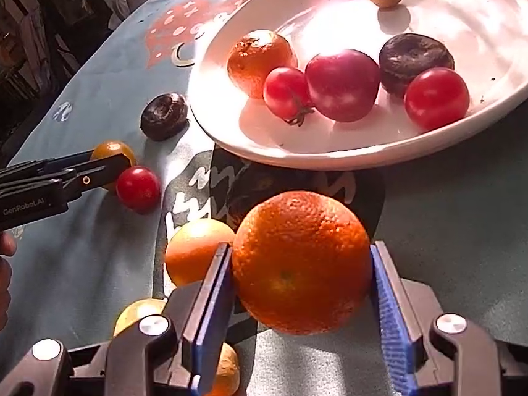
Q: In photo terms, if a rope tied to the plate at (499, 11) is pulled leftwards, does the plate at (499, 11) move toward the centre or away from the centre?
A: toward the centre
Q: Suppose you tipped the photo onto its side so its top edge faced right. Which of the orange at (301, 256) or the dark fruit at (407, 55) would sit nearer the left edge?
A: the orange
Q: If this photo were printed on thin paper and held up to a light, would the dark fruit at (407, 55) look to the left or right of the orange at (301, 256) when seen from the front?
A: right
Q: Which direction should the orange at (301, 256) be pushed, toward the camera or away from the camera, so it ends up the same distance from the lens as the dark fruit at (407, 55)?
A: away from the camera
